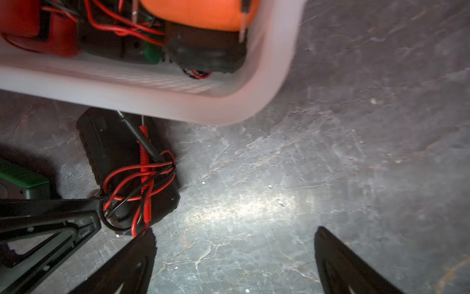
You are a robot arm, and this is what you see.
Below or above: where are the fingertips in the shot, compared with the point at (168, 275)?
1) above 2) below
1)
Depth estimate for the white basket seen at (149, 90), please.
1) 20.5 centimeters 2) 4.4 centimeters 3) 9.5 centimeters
3)
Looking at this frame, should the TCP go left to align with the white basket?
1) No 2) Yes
2)
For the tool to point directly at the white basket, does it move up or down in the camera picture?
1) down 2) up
2)
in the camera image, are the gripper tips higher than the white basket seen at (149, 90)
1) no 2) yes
1)
